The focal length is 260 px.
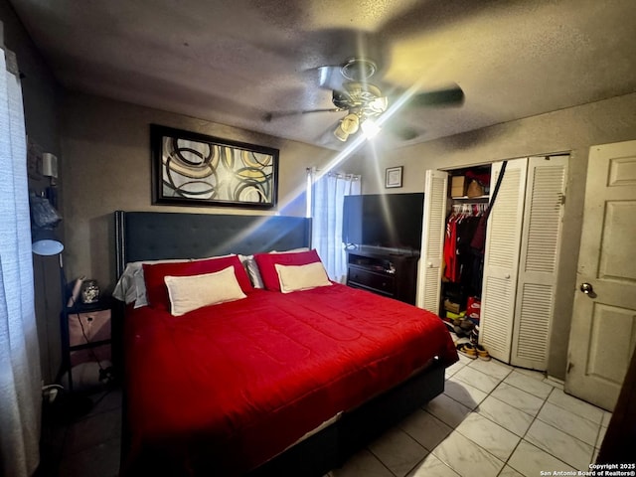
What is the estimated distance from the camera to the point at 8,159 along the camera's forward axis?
1.06m

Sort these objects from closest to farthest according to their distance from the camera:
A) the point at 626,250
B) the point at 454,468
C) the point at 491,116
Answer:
the point at 454,468, the point at 626,250, the point at 491,116

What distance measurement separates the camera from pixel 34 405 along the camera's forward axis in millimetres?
1247

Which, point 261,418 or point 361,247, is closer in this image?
point 261,418

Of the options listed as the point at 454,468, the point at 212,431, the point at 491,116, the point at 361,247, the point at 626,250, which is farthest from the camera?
the point at 361,247

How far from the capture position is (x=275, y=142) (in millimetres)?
3250

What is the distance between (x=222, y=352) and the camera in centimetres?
138

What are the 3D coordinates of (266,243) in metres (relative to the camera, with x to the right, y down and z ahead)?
(-0.62, 0.07, 3.18)

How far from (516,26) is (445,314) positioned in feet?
9.99

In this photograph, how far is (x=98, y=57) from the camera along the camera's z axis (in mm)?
1685

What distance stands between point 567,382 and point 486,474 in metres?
1.34

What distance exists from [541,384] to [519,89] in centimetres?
244

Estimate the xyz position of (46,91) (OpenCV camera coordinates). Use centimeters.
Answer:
(-191, -103, 183)

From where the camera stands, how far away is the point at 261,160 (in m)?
3.12

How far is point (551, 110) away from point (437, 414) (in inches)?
106

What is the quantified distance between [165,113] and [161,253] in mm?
1368

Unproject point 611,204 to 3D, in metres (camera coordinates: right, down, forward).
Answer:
(2.17, -0.25, 1.93)

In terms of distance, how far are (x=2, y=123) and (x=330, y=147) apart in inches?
124

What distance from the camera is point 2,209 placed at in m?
1.03

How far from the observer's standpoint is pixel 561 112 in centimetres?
225

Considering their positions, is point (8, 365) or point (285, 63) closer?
point (8, 365)

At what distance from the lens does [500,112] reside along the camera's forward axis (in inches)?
93.1
